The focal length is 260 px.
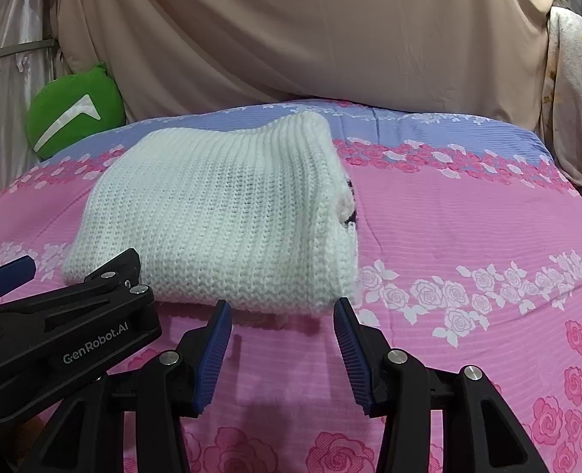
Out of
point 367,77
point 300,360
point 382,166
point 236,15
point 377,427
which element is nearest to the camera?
point 377,427

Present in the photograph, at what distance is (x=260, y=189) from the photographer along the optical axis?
0.163 meters

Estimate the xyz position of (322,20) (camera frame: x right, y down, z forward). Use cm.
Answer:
(6.8, -44.4, 41.3)

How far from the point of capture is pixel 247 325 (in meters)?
0.158

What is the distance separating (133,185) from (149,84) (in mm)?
573

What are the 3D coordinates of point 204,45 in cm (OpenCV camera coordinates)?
(-19.3, -44.1, 47.3)

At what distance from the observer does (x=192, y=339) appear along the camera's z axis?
88 millimetres

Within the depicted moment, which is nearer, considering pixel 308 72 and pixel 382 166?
pixel 382 166

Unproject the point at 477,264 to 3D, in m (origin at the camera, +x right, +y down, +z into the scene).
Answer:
(0.162, 0.024, 0.190)

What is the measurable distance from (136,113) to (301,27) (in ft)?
1.581

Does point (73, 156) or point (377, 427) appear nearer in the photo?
point (377, 427)

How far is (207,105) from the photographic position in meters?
0.594

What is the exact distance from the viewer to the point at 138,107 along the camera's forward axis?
57.4 cm

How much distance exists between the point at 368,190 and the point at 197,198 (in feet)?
0.618

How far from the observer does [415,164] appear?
0.336 meters

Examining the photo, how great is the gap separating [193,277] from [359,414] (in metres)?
0.115

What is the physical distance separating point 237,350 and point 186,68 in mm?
628

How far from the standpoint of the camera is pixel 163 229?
14.3 cm

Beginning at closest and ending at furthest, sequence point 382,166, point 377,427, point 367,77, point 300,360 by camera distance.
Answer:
point 377,427 < point 300,360 < point 382,166 < point 367,77

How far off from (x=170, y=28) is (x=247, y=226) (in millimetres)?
618

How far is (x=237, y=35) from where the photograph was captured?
17.38 inches

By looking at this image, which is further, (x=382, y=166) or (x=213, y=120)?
(x=213, y=120)

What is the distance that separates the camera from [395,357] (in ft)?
0.247
